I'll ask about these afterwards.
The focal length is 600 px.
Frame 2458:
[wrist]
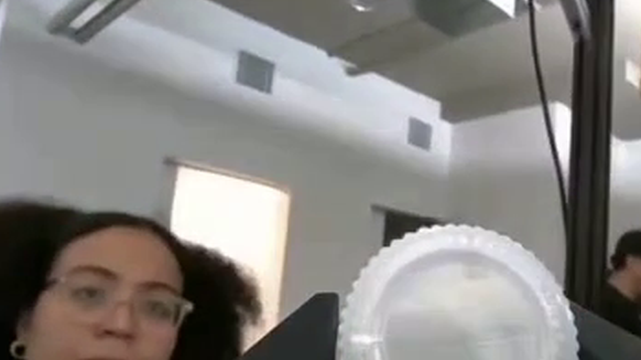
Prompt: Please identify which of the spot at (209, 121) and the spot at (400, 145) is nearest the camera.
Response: The spot at (209, 121).

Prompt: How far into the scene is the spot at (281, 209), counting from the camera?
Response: 12.5 feet.

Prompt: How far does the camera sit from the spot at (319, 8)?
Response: 11.4 feet.

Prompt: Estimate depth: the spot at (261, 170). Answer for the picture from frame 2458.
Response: 12.3 feet.

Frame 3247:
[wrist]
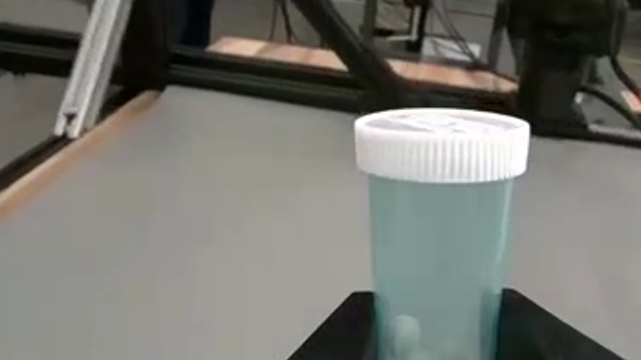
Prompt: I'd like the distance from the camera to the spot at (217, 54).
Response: 2.0 feet.

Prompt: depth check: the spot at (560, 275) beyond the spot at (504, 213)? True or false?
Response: True.

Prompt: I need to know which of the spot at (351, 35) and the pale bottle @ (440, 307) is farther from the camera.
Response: The spot at (351, 35).

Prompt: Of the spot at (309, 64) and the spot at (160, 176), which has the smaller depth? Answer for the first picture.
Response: The spot at (160, 176).

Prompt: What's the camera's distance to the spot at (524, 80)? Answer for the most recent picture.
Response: 1.6 feet.

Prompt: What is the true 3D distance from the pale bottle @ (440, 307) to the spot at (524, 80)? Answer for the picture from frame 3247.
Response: 1.5 feet.

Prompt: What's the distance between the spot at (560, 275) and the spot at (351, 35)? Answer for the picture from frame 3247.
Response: 0.9 feet.

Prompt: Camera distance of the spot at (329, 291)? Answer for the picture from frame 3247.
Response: 1.1 feet.

